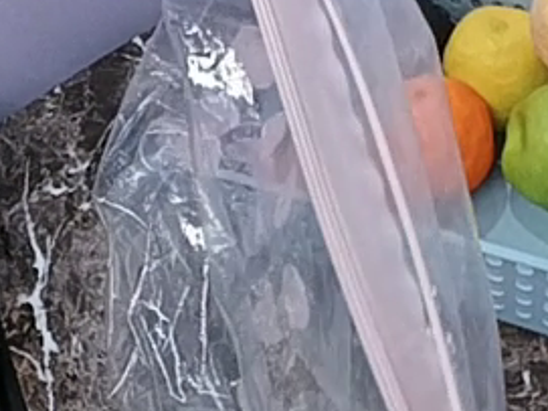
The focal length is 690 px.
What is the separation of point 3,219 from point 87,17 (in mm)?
223

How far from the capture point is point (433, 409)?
118 millimetres

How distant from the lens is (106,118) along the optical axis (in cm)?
55.5

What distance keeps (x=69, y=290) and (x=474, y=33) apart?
1.013 ft

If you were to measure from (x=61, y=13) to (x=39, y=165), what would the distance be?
0.164 m

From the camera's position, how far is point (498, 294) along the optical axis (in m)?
0.325

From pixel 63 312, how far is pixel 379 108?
0.357 meters

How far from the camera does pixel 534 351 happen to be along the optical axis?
34.1 centimetres

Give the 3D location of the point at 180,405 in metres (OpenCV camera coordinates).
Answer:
(-0.052, 0.111, 0.372)

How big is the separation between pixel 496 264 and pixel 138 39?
0.424m

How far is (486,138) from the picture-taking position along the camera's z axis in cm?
37.6

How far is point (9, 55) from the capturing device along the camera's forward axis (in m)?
0.616

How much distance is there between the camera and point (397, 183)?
0.132 meters

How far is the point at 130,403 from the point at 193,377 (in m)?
0.043

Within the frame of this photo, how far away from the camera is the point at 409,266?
126 millimetres

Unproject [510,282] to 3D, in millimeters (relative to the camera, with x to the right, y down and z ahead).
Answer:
(111, 34, 310)

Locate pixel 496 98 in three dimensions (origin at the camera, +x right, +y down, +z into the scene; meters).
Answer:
(0.130, -0.065, 0.392)

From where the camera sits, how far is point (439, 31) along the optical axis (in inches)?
16.92
